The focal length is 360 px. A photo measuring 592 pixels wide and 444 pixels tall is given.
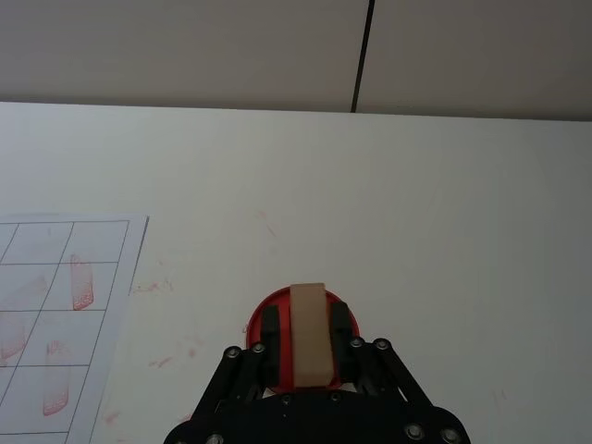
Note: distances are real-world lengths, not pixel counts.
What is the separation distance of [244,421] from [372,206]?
0.21 meters

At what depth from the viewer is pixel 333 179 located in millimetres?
303

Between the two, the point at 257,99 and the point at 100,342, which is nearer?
the point at 100,342

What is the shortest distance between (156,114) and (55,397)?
0.25 metres

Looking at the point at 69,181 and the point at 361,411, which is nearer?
the point at 361,411

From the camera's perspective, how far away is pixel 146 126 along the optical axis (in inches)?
13.11

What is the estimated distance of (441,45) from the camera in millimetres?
327

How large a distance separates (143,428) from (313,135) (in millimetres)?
256

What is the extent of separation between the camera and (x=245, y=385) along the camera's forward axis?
127 mm

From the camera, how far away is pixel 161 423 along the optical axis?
198mm

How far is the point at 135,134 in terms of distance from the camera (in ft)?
1.07

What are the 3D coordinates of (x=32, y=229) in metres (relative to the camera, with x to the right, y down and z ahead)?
(-0.196, 0.006, 0.266)

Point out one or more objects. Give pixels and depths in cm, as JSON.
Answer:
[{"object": "stamp", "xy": [310, 334], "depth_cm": 15.8}, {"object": "white bench", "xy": [416, 204], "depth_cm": 29.1}]

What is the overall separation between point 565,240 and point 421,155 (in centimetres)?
12.9

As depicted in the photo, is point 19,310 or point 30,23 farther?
point 30,23

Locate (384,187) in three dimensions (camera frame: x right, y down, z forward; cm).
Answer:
(7.1, -2.9, 30.0)

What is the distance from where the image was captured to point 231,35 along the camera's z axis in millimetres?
319

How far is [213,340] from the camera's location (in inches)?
8.85
